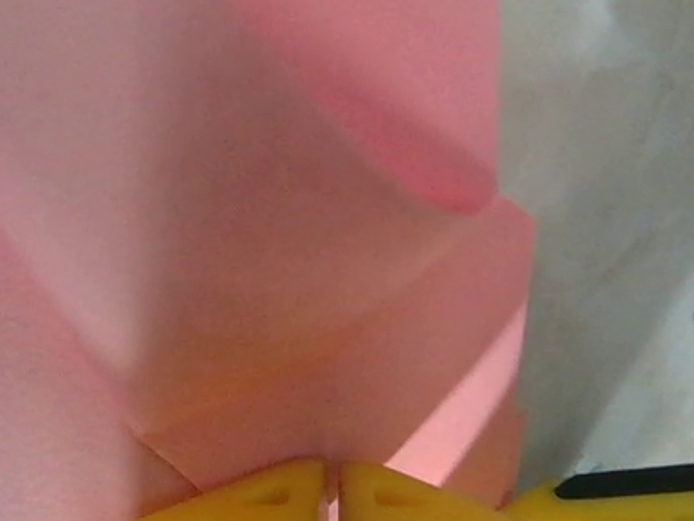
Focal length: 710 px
Camera-to-spot at (x=279, y=20) range?
Answer:
2.9 in
From where this photo was taken, how far away is the spot at (x=689, y=239)?
Answer:
6.2 in
How far are the spot at (x=424, y=115) and the spot at (x=426, y=412) from each other?
Answer:
1.8 in
What's the camera depth reading for the spot at (x=426, y=412)?
Answer:
4.2 in
The spot at (x=0, y=398) — depth?
Answer:
2.6 in
